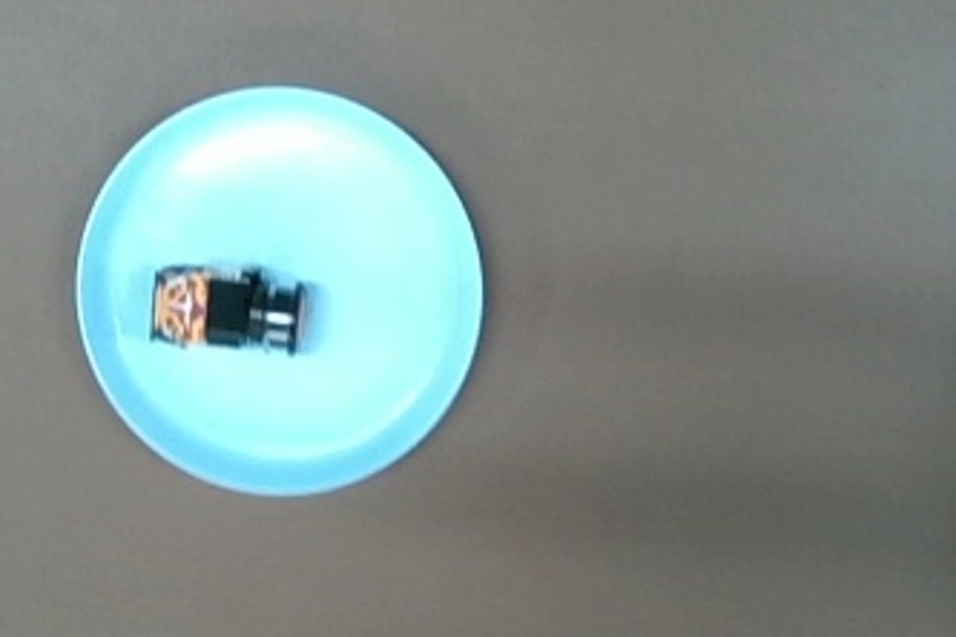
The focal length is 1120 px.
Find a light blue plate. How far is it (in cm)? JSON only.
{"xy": [288, 182], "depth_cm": 51.0}
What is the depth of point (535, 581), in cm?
54.8
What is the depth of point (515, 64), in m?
0.500
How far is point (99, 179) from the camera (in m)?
0.520
